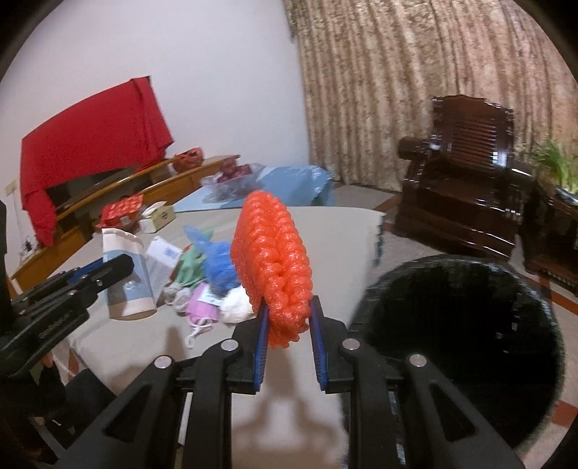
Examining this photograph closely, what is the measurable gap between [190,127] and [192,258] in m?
1.72

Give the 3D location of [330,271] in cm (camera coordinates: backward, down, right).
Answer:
(-37.9, 4.3, 7.1)

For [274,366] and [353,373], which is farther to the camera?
[274,366]

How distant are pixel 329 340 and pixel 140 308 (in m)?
0.15

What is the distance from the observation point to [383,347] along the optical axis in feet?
1.00

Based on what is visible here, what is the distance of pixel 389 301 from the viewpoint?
11.11 inches

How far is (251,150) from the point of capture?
6.819 ft

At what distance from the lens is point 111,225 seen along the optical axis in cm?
61.5

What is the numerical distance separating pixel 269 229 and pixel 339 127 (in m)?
2.48

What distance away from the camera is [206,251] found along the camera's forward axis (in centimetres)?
30.6

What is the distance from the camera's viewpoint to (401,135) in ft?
5.67

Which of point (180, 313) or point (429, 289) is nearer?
point (429, 289)

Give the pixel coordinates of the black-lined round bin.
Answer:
[469, 346]

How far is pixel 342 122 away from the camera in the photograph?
6.878 feet

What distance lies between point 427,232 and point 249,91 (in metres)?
2.03

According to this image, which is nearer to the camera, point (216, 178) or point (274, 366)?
point (274, 366)

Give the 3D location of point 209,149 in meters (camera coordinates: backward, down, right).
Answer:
(-1.769, -0.865, -0.715)

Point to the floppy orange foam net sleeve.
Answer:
(271,260)

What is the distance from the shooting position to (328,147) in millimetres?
2397
